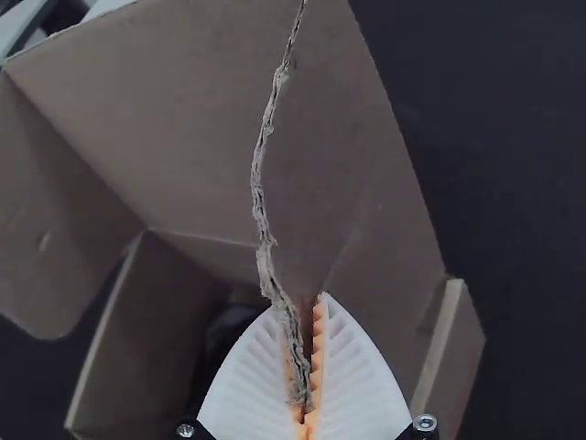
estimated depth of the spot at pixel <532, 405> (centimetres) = 21.5
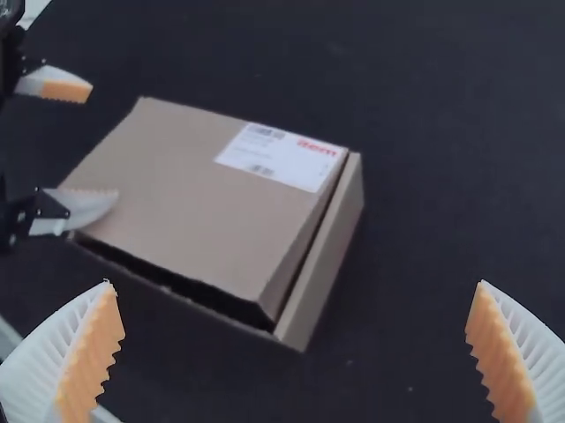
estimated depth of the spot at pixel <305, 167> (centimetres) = 29.7
